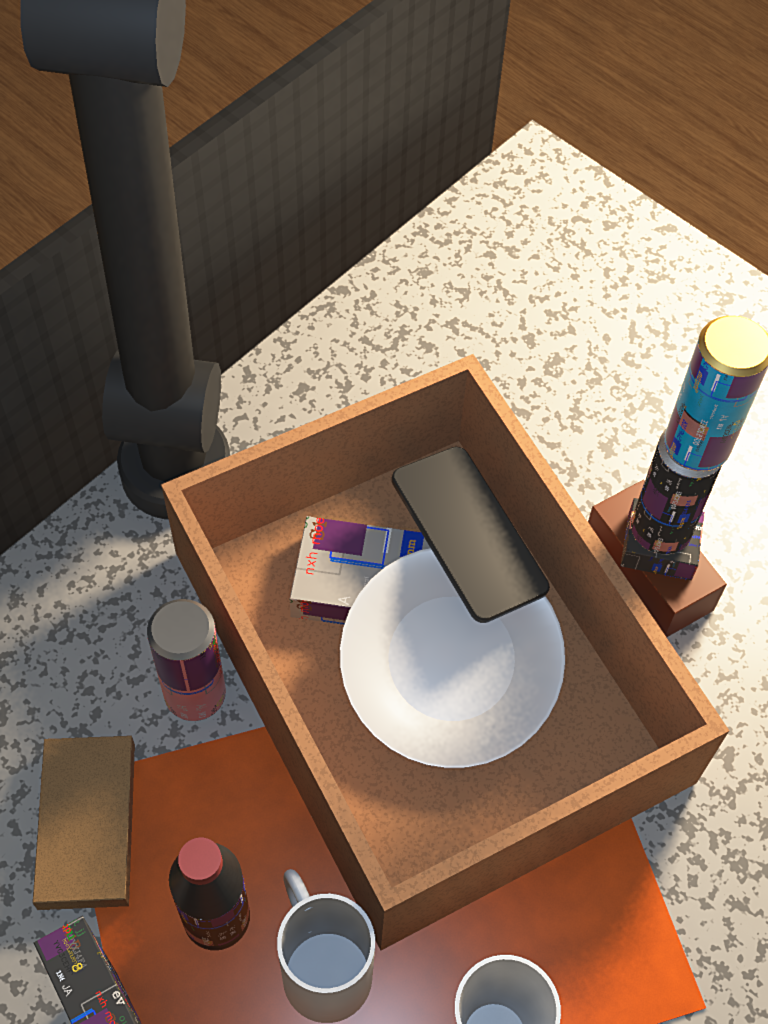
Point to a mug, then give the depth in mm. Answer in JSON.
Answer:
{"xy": [325, 953], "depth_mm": 1138}

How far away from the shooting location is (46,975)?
44.49 inches

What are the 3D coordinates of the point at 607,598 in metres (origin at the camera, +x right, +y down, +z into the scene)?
(0.185, 0.071, 1.199)

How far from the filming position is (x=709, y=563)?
1267mm

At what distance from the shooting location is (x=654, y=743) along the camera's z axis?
4.045ft

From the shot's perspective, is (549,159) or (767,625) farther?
(549,159)

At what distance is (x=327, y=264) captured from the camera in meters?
1.572

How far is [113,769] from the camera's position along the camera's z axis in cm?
118.9

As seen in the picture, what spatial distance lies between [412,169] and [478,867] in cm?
81.8

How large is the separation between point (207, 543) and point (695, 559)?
0.413 meters

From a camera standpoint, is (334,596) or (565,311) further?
(565,311)

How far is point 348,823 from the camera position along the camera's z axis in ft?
3.515

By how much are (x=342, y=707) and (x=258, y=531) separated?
0.189m

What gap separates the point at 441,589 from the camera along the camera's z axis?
124.6 centimetres

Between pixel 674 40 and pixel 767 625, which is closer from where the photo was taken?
pixel 767 625

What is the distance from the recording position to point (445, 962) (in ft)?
3.741

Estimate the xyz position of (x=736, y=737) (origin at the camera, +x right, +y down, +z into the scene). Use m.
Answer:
(0.302, 0.193, 1.243)

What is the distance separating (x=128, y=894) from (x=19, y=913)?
0.088m
